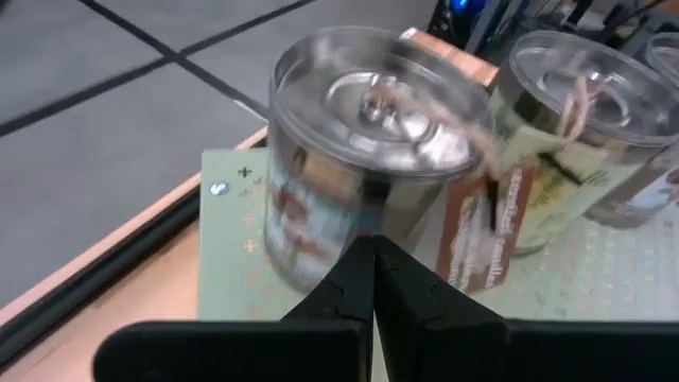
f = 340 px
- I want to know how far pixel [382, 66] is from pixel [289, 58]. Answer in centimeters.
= 3.5
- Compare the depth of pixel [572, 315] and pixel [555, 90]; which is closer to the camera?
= pixel [555, 90]
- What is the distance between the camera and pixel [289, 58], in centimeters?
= 11.8
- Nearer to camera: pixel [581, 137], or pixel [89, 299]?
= pixel [581, 137]
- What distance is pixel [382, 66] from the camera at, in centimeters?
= 12.8
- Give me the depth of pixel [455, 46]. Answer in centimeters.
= 230.6
